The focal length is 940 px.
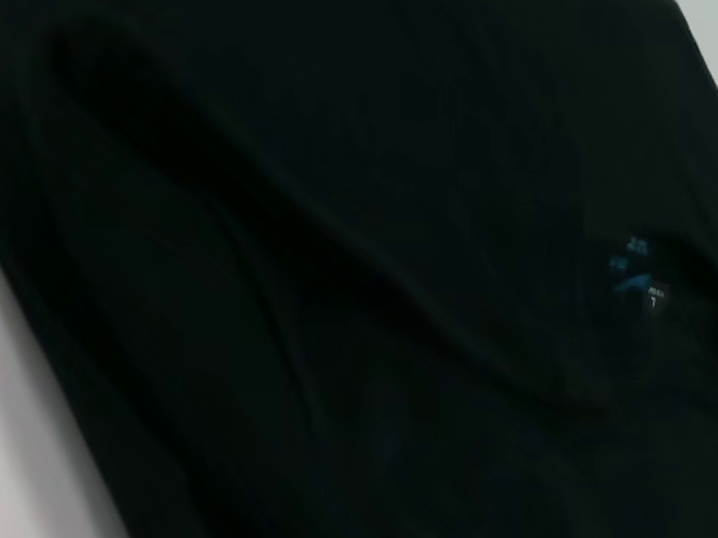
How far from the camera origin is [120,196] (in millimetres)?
218

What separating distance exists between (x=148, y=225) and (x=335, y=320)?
0.189 feet

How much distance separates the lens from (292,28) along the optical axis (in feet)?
1.022

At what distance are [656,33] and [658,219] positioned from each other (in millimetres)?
177

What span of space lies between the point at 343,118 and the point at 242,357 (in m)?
0.112

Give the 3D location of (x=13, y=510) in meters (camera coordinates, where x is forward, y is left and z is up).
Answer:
(0.170, 0.062, -0.043)

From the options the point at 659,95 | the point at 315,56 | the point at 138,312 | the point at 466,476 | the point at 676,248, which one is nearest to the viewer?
the point at 138,312

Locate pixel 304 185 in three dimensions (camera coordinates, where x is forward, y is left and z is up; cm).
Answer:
(26.5, 1.5, 2.4)

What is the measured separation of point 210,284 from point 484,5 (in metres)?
0.238

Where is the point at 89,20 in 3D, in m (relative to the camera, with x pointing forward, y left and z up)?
(0.241, 0.068, 0.063)

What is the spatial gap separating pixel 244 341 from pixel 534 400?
0.104 metres

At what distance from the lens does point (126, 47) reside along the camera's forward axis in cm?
24.2

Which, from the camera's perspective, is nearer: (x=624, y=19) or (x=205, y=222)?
(x=205, y=222)

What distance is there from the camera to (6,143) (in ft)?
0.680

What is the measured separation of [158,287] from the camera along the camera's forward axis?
21.0 cm

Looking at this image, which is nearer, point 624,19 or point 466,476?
point 466,476

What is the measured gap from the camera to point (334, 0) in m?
0.338

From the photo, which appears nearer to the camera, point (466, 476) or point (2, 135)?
point (2, 135)

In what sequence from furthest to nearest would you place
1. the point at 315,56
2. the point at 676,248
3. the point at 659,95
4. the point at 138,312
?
1. the point at 659,95
2. the point at 676,248
3. the point at 315,56
4. the point at 138,312

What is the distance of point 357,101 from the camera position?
0.314 meters

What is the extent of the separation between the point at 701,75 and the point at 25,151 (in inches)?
18.14

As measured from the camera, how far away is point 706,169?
1.612 ft

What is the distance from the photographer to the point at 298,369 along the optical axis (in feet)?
0.741
